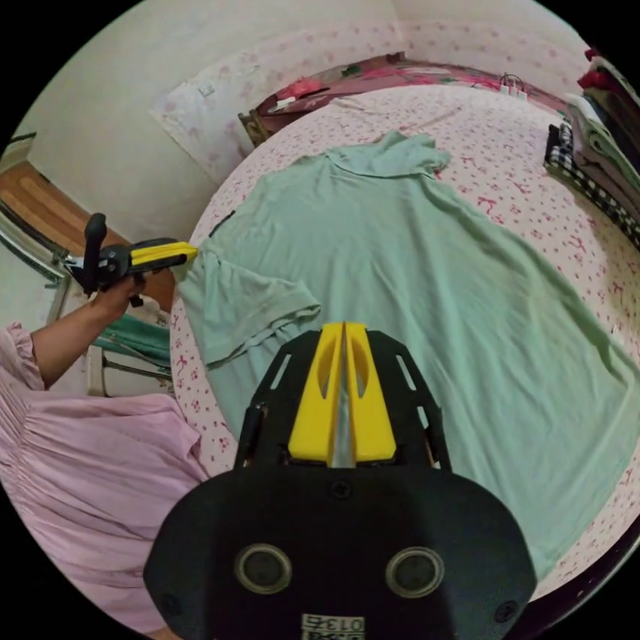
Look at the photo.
1. the depth at the point at (262, 274)? (in m) Leave out the unit.
0.289
2. The point at (247, 204) or the point at (309, 267): which one is nearer the camera?
point at (309, 267)
3. Please tell me the depth of the point at (302, 262) as seen from the camera. (in m) Leave out the unit.
0.268
4. Let me check the distance from the point at (448, 261) to the point at (429, 239). (in m) Leave out the unit.
0.036
